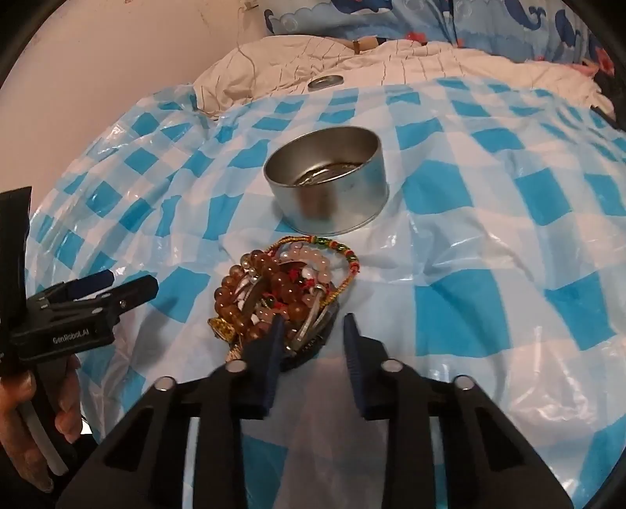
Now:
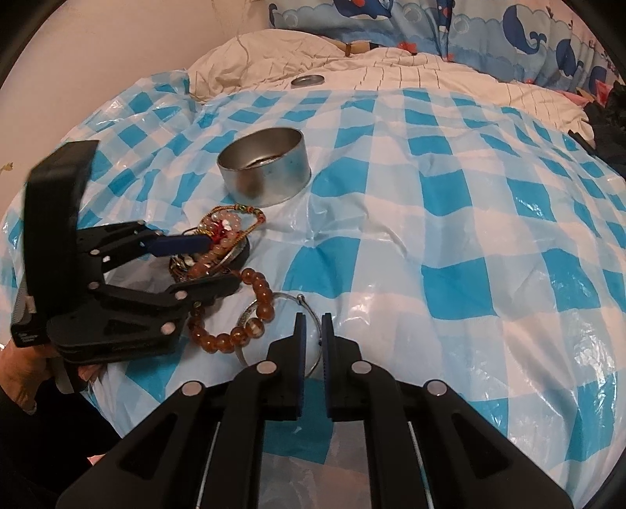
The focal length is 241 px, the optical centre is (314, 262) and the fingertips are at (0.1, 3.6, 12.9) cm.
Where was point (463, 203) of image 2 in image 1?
[563, 208]
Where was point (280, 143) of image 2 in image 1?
[336, 148]
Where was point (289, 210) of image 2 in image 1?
[384, 237]
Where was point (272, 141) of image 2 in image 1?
[327, 146]
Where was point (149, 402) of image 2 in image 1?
out of view
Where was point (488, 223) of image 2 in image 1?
[588, 229]
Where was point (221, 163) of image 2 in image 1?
[272, 178]
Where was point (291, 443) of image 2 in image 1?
out of view
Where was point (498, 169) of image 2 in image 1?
[574, 164]
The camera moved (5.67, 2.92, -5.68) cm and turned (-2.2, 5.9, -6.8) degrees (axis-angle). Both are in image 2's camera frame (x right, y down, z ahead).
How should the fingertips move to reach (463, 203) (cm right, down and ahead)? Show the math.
Same point in image 1: (563, 208)
Lens distortion: too large to triangulate
Depth ≈ 18.6 cm
Right of the camera ≈ 13.7 cm
Down from the camera ≈ -5.5 cm
From the fingertips = (right, down, depth) - fingertips = (13.7, -5.5, 18.6) - (0.1, 3.6, 12.9) = (13.6, -9.1, 5.7) cm
Between the fingers? no
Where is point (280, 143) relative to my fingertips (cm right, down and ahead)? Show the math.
Same point in image 1: (336, 148)
Lens distortion: too large to triangulate
Depth ≈ 27.0 cm
Right of the camera ≈ -4.2 cm
Down from the camera ≈ -14.7 cm
From the fingertips = (right, down, depth) - fingertips = (-4.2, -14.7, 27.0) - (0.1, 3.6, 12.9) = (-4.3, -18.3, 14.1) cm
Between the fingers? no
